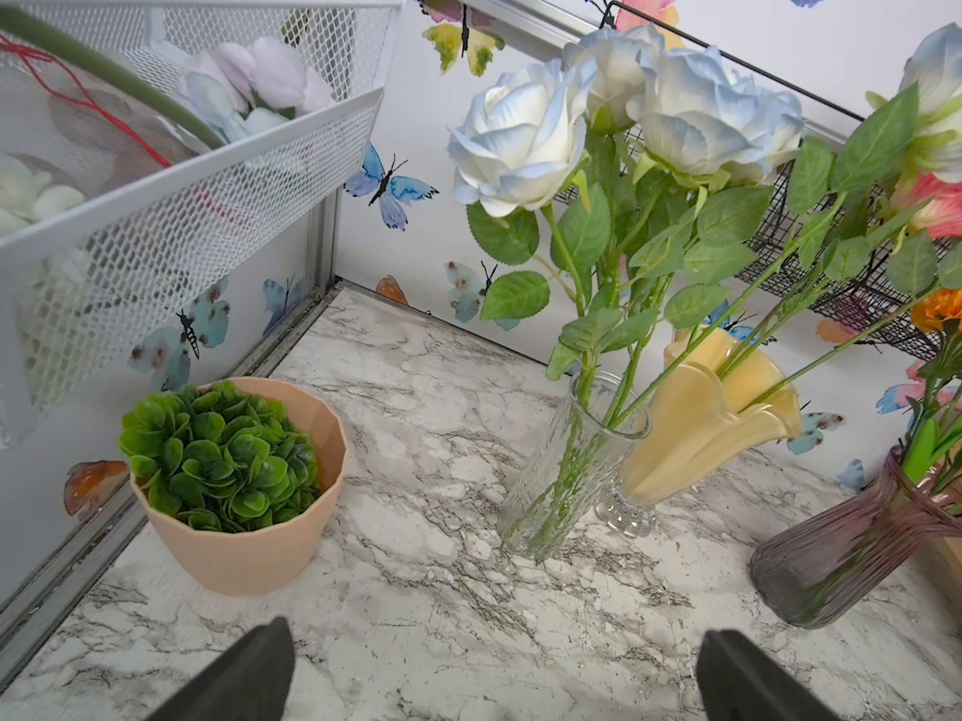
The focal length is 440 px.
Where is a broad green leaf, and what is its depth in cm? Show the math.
Location: (516, 298)
Edges: (485, 296), (550, 293)
Apparent span = √((550 − 485)² + (296 − 293)²) = 65 px
Physical span ≈ 4.5 cm
Depth = focal length × physical span ÷ apparent span = 440 × 4.5 ÷ 65 = 30.5 cm
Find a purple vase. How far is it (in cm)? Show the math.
Location: (834, 556)
Edges: (759, 593), (931, 496)
Apparent span = √((931 − 759)² + (593 − 496)²) = 197 px
Physical span ≈ 19.5 cm
Depth = focal length × physical span ÷ apparent span = 440 × 19.5 ÷ 197 = 43.6 cm
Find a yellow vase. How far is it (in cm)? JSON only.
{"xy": [703, 428], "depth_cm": 40.1}
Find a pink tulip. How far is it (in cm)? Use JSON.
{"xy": [951, 216], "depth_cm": 35.4}
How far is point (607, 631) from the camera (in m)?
0.44
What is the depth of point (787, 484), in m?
0.70
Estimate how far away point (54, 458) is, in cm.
34.2
